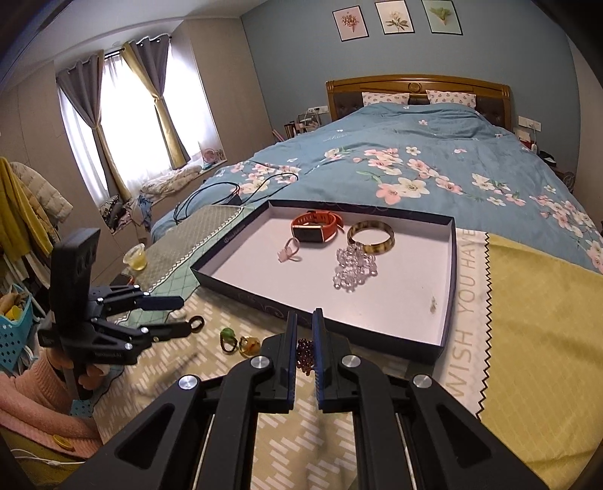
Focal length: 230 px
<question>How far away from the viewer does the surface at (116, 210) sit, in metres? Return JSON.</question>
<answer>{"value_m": 1.540}</answer>
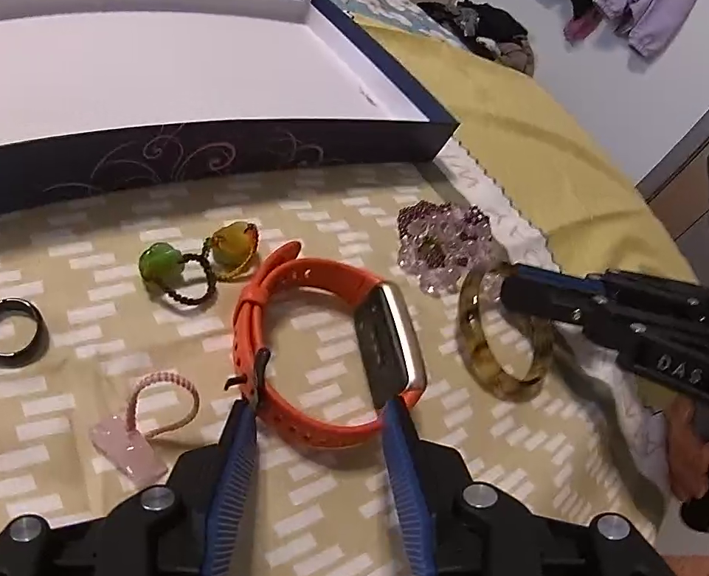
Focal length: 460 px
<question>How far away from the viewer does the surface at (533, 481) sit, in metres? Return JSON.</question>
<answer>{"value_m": 0.165}</answer>
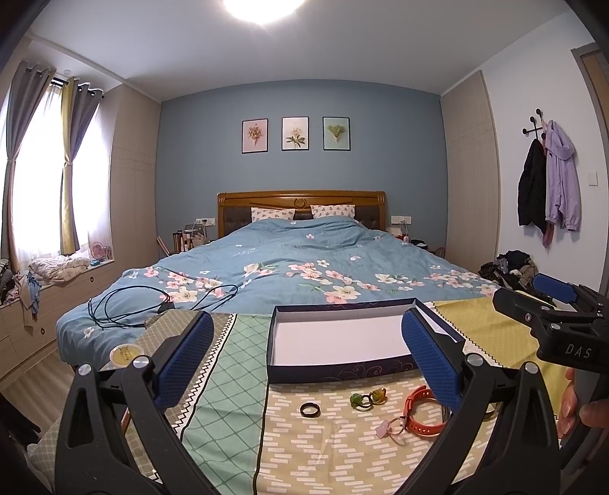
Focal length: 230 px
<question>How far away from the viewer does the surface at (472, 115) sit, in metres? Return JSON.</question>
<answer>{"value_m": 1.703}</answer>
